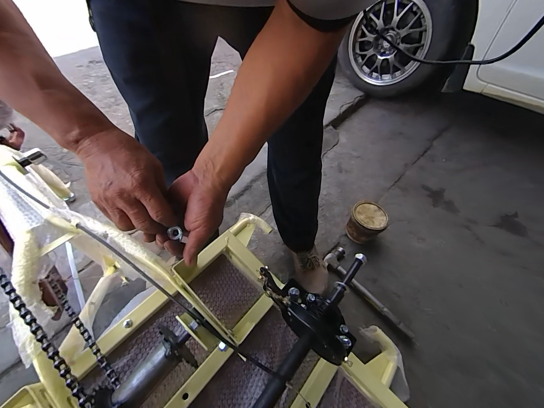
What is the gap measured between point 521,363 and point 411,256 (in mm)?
385

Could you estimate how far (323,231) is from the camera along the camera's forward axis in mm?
876

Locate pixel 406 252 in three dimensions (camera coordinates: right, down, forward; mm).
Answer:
(477, 172, 821)

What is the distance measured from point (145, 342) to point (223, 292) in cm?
14.4

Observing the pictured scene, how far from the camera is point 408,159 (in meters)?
1.153

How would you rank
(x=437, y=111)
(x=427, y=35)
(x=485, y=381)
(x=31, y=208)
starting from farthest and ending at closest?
(x=437, y=111) → (x=427, y=35) → (x=485, y=381) → (x=31, y=208)

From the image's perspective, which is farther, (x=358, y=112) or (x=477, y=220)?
(x=358, y=112)

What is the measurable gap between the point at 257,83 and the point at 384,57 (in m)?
1.325

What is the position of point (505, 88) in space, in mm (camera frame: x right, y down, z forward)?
(1101, -546, 1094)

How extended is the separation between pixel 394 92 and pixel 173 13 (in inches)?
53.99

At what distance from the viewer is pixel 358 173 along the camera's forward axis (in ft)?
3.593

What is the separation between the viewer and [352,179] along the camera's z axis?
1.056 metres

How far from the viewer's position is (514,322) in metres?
0.747

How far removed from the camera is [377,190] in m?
1.019

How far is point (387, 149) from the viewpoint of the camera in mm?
1216

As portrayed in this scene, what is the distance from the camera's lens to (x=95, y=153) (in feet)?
0.840

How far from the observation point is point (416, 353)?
2.085 feet

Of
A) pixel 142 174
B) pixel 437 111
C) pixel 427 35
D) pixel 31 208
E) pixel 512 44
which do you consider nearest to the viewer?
pixel 142 174

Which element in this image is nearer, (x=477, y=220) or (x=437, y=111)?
(x=477, y=220)

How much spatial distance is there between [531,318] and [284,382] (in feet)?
3.174

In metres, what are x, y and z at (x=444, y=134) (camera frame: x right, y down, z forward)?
(0.914, -0.370, 1.227)

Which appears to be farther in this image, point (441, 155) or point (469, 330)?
point (441, 155)

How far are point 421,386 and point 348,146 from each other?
97.7 centimetres
